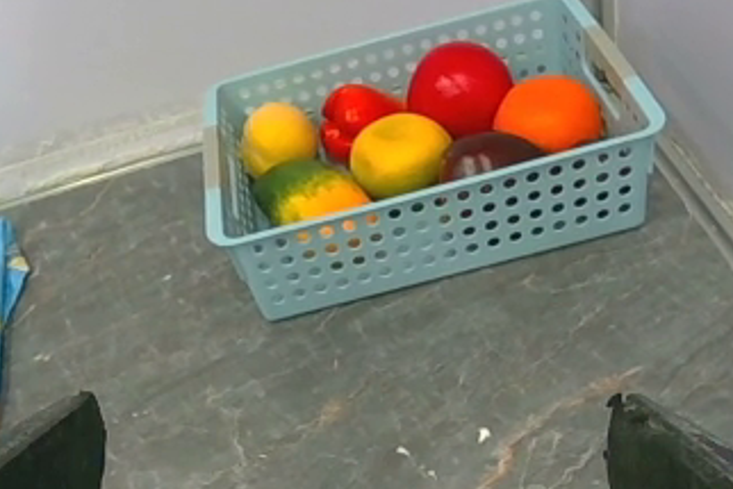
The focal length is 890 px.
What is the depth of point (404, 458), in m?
0.512
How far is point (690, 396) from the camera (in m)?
0.500
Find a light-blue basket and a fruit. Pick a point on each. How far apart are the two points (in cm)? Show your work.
Light-blue basket: at (581, 194), depth ≈ 57.0 cm
Fruit: at (460, 85), depth ≈ 65.3 cm
Offset across the image ≈ 11.3 cm
Depth offset = 65.3 - 57.0 = 8.3 cm
Straight-line distance = √(offset across the image² + depth offset²) = √(11.3² + 8.3²) = 14.0 cm
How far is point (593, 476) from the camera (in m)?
0.477
